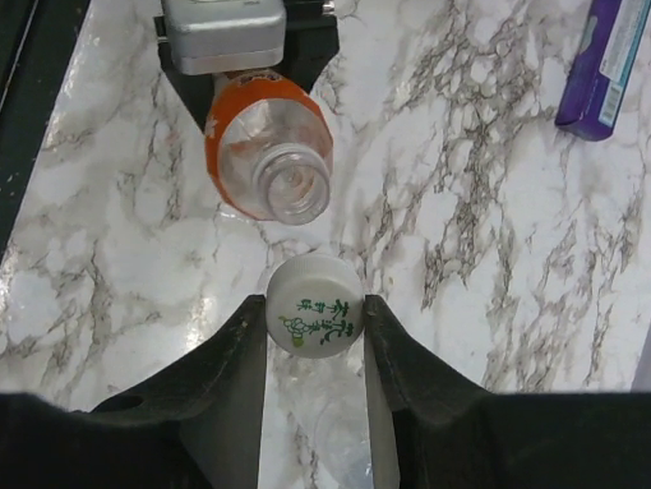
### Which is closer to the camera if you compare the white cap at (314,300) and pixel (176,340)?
The white cap at (314,300).

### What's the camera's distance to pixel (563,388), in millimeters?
588 mm.

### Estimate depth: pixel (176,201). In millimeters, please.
437 mm.

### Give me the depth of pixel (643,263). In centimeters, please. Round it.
62 cm.

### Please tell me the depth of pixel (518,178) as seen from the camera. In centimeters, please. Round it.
55 cm.

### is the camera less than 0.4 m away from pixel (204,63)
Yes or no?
Yes.

